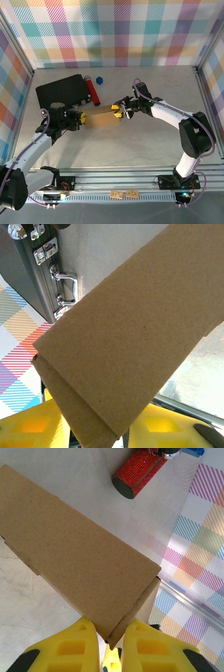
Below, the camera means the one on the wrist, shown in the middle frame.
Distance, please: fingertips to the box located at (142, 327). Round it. The gap is 0.05 meters.
